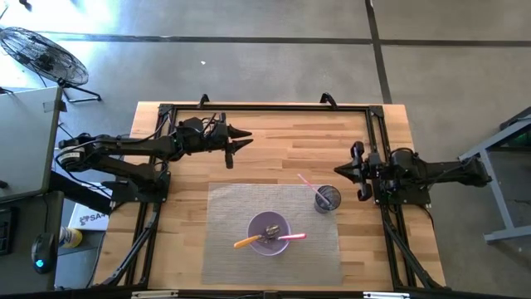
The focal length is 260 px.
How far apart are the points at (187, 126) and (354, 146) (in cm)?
53.8
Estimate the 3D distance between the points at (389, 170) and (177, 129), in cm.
64.9
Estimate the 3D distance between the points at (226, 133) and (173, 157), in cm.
17.7
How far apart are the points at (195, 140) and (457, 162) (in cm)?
81.8
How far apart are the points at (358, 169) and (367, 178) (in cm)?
4.8
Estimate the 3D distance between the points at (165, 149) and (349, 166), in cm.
56.6
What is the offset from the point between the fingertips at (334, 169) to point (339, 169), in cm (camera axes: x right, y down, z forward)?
1.4, -0.1, -0.8
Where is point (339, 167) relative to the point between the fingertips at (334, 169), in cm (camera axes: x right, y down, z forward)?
1.5, -0.8, -0.4
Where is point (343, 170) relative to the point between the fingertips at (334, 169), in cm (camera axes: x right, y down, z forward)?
2.6, 0.2, -1.1
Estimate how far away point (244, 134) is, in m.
0.872
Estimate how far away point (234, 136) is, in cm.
88.5
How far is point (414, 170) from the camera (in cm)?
82.5
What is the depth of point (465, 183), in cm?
89.4
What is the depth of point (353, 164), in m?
0.831
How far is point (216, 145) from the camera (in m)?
0.817
